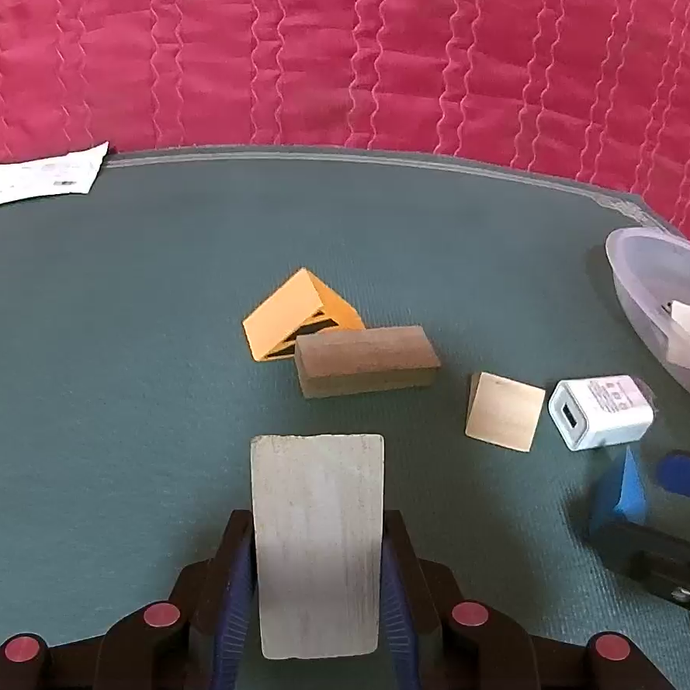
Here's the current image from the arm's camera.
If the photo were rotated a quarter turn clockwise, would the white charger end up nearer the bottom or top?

bottom

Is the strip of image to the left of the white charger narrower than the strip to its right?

no

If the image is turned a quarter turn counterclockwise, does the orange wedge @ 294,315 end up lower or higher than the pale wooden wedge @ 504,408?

lower

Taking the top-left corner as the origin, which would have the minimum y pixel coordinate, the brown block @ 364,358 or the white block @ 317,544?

the brown block

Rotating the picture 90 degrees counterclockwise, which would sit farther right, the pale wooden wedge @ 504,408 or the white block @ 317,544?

the white block

